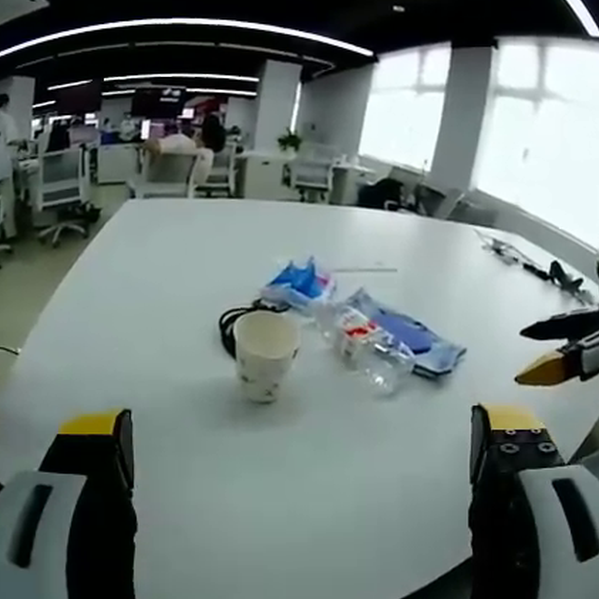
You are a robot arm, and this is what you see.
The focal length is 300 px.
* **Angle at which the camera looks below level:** 31 deg
